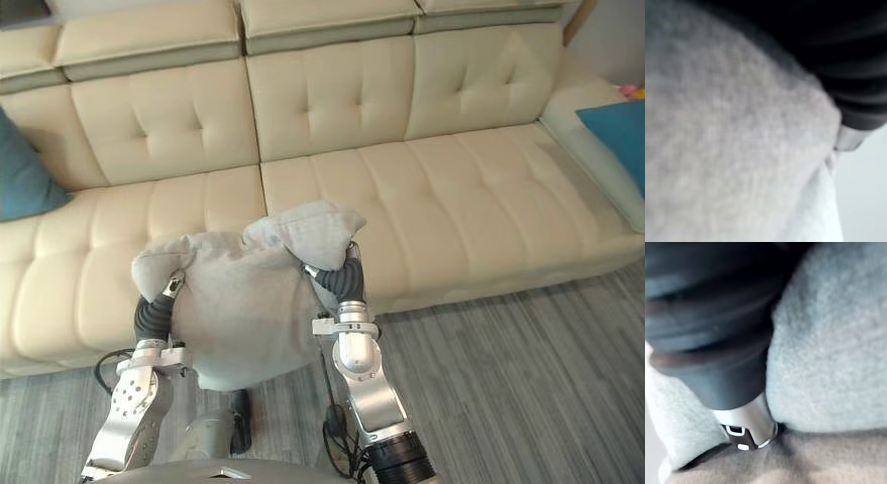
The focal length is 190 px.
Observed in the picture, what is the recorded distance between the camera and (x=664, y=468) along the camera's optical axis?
10.1 centimetres

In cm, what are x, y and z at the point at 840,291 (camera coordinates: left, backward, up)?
(-2.2, -5.9, 2.1)

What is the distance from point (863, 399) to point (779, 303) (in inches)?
1.74

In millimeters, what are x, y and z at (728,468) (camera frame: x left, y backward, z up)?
(17, -82, -47)

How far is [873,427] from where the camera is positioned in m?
0.066

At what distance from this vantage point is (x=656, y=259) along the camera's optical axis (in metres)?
0.056

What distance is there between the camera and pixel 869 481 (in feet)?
0.200

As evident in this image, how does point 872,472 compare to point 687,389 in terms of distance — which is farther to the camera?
point 687,389

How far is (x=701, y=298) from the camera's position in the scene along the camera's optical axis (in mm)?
62

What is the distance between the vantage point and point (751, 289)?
64 millimetres

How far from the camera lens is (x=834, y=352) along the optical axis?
0.210ft

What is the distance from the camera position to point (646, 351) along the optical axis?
0.087m

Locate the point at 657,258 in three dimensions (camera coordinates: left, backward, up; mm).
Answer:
(30, -56, 28)

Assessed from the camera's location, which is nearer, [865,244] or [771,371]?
[865,244]

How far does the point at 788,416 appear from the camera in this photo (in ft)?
0.261

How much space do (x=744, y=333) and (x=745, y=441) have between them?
0.050m

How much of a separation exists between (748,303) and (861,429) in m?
0.061

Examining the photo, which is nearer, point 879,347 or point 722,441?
point 879,347

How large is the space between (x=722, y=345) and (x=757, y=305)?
1.8 cm

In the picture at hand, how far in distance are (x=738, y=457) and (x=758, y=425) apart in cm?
1.9
